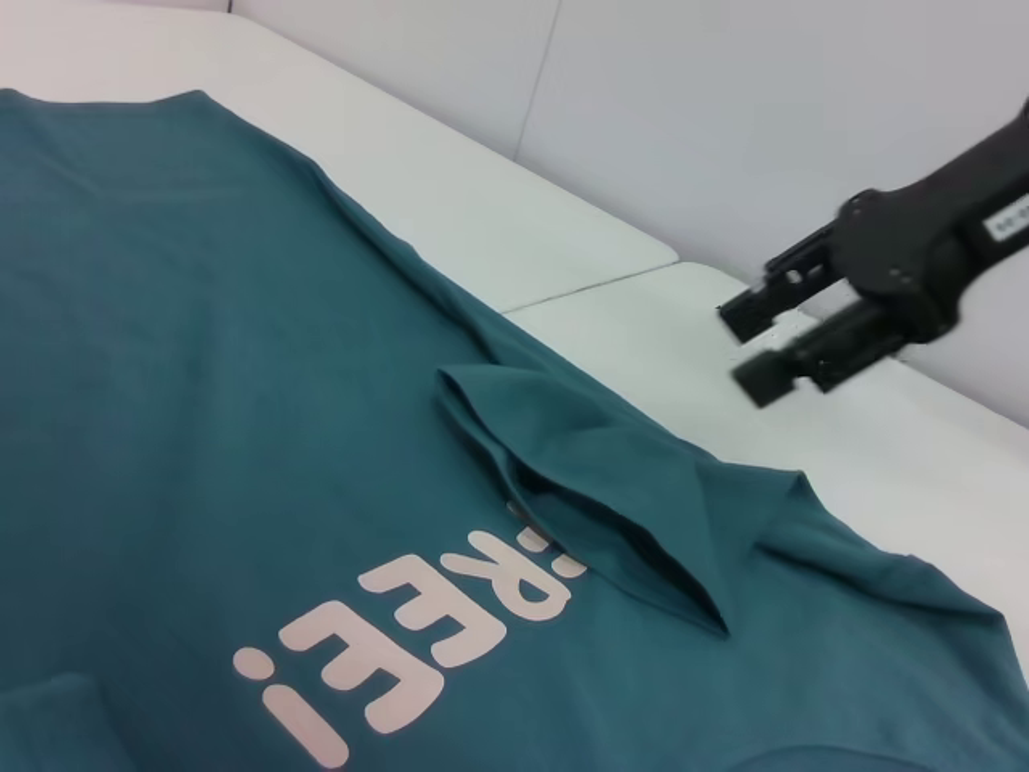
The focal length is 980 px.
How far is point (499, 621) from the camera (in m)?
0.364
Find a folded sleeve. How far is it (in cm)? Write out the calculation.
Location: (611, 481)
Opposite edges: (455, 424), (746, 549)
Size in pixels = √((746 − 455)² + (549 − 424)²) = 317 px
Actual size ≈ 14.7 cm
Depth = focal length × actual size ÷ size in pixels = 980 × 14.7 ÷ 317 = 45.4 cm
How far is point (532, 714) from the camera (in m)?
0.329
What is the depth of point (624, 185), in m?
0.868
